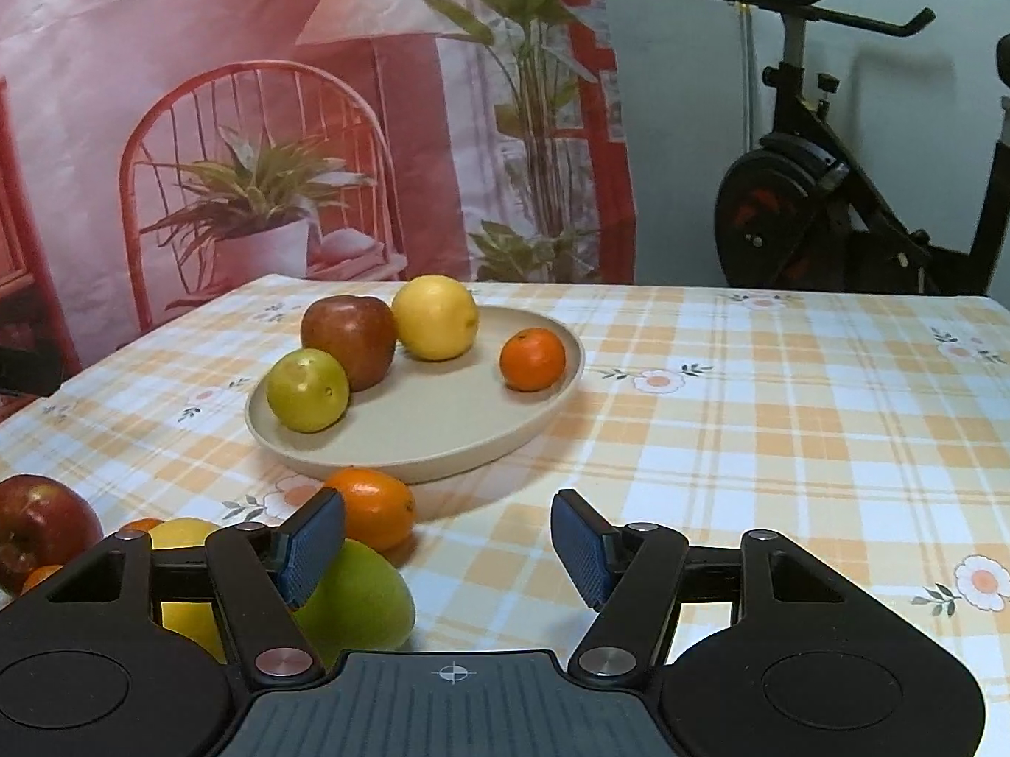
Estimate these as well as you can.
- To stretch a string straight from the camera to one object, which needs the longer string, the orange at pixel <373, 506> or the mango?
- The orange.
- Reading the picture like a line of English text, which of the red apple at pixel <355, 336> or the mandarin at pixel <533, 360> would you reach first?
- The red apple.
- Is the green apple at pixel <309, 389> closer to the image's left edge than to its right edge?
- Yes.
